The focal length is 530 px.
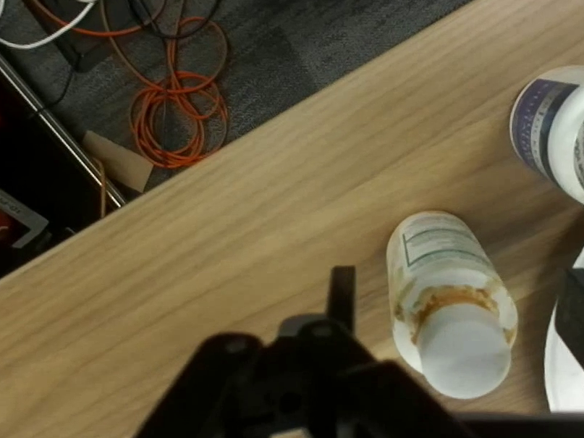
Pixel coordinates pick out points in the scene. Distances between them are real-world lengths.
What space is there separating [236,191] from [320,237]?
0.146 ft

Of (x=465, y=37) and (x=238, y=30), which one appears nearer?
(x=465, y=37)

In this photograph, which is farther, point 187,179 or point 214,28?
point 214,28

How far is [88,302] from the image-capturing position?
0.278 m

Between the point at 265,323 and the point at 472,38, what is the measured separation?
0.164 metres

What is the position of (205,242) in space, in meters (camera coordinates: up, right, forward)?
(-0.011, -0.040, 0.259)

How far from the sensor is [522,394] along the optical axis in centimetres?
25.9

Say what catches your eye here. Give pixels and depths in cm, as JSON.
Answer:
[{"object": "stained bottle", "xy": [450, 306], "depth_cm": 15.8}, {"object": "wooden counter", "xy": [186, 306], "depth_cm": 27.1}]

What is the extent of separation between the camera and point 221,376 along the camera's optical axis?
0.344 feet

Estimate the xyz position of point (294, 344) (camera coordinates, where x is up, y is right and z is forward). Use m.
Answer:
(-0.029, 0.001, 0.122)

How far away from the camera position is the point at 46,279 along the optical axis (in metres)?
0.278

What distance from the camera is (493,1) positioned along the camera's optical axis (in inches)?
8.22

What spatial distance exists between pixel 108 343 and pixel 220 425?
209 millimetres

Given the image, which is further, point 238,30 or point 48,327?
point 238,30

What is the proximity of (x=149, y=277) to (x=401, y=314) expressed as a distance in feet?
0.466

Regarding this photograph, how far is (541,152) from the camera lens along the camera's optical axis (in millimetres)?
176

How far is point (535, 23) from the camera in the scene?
0.208 m

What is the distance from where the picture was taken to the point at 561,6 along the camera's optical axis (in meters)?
0.205
